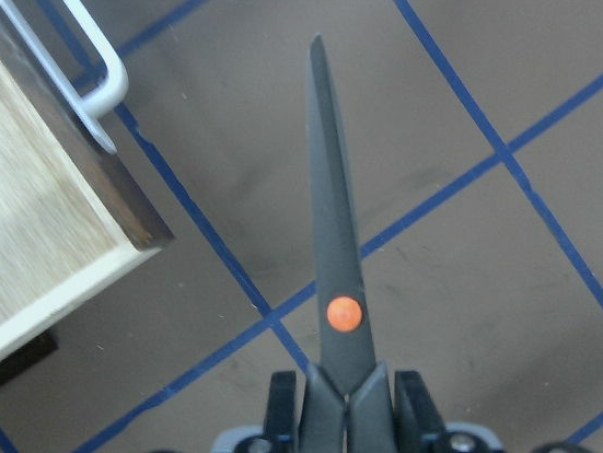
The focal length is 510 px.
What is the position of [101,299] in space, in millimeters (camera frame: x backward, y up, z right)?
(-418, -60, -164)

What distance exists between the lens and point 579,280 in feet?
1.411

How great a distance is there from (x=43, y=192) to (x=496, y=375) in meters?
0.373

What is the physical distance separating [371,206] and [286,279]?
0.093 metres

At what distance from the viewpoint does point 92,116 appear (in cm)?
26.6

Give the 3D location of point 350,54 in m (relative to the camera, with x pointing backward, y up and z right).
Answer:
(-0.414, 0.141, 0.040)

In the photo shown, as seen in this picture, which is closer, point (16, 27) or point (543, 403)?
point (16, 27)

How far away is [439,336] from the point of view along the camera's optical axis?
1.406 feet

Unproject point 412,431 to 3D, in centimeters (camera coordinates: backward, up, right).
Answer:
(-13.1, -5.3, 2.8)

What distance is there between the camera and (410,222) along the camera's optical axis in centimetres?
42.3

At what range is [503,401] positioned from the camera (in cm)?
43.3

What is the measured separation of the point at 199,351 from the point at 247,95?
0.214 metres

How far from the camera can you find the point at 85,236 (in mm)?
294

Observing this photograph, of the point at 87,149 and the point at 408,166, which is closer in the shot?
the point at 87,149

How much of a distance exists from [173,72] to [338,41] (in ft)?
0.449

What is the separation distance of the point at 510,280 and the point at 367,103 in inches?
7.55

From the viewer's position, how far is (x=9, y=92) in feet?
0.958

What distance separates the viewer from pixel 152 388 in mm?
423

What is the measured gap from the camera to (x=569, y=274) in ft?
1.409

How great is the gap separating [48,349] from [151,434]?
0.109m
